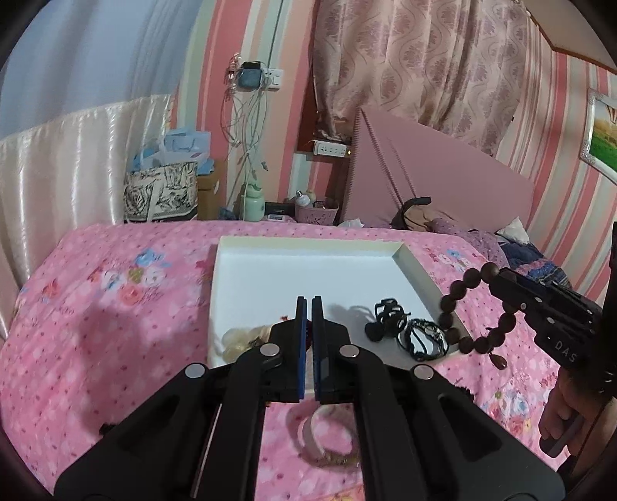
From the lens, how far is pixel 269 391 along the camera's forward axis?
0.064 m

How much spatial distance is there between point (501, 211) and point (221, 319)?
198.6 cm

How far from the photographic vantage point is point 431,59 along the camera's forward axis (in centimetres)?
78.9

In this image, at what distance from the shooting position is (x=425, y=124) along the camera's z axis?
40.53 inches

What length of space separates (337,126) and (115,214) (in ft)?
3.100

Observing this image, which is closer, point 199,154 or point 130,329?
point 130,329

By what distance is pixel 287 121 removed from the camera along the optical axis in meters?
0.920

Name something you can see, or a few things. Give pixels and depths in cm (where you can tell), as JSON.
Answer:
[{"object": "white tray", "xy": [414, 266], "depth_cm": 39.7}, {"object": "pink bedspread", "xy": [116, 308], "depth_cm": 22.2}, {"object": "dark brown wooden bead bracelet", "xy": [476, 308]}]

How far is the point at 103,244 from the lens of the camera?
30.4 centimetres

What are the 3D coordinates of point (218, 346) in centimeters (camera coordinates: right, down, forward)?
(-9.8, 10.9, 23.0)

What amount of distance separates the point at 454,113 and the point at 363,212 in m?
0.800

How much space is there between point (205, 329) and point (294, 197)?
94.7 cm

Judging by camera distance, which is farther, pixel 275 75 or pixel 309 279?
pixel 275 75

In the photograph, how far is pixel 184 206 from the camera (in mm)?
610

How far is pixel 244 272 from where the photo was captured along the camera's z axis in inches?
13.38

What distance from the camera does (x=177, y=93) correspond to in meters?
0.729

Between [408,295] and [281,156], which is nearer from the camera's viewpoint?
[408,295]

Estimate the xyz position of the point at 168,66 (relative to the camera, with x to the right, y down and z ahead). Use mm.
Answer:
(-556, -716, 618)
